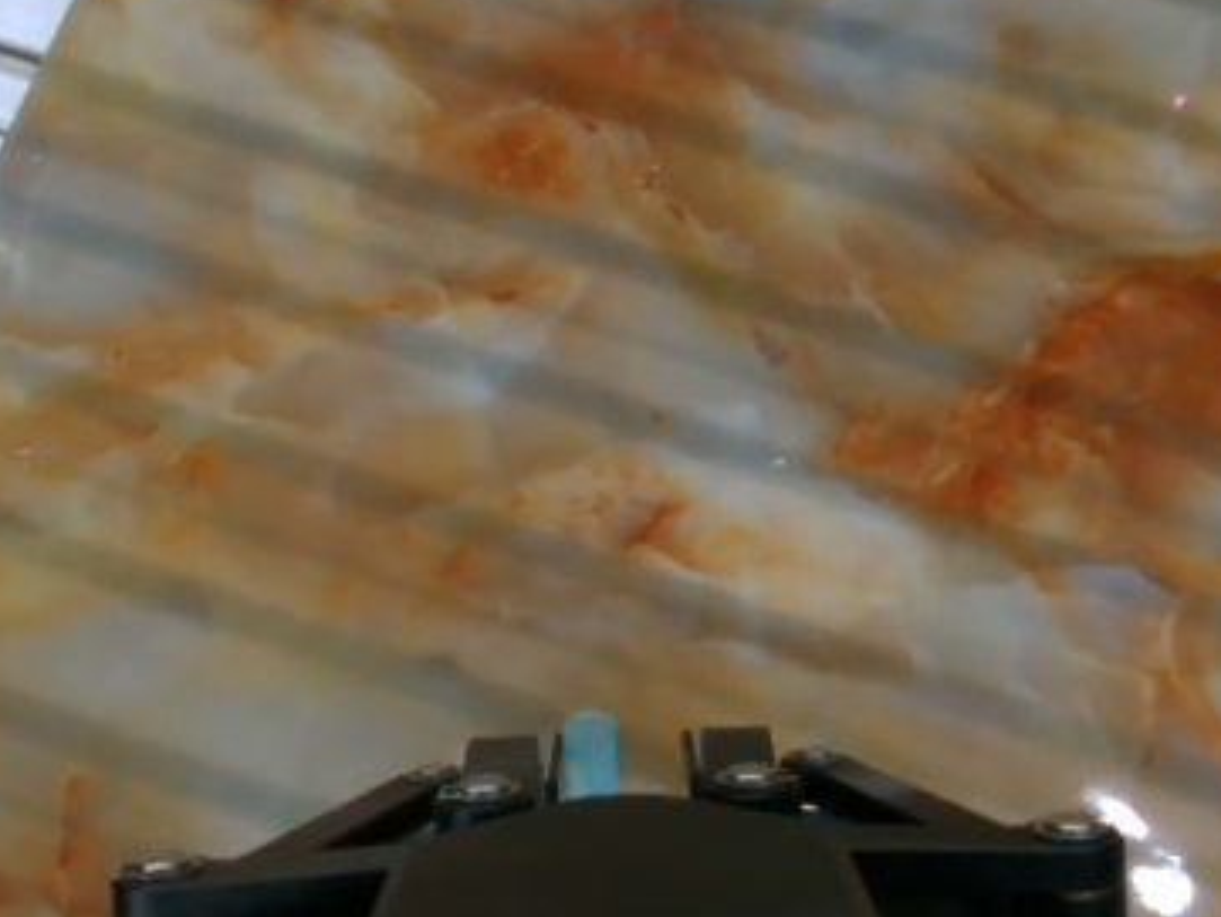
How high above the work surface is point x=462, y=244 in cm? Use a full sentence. Measured up from the work surface, point x=462, y=244 is at 0.0 centimeters.
